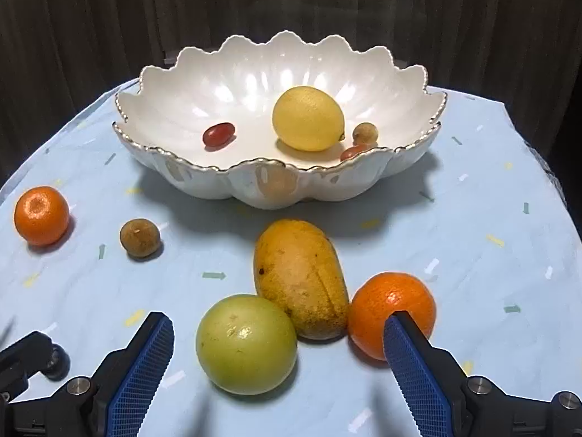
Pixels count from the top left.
In the real world, how long is the mango at [299, 273]?
About 0.070 m.
Looking at the picture, what's the actual width of the mango at [299, 273]?
About 0.046 m.
Which is nearest the camera out of the cloth at [474, 220] and the red cherry tomato at [221, 132]?
The cloth.
Is the mango at [299, 273] farther from the camera than the bowl at [237, 82], or is it the other way around?
The bowl.
distance from camera to the orange at [385, 293]?
About 0.151 m.
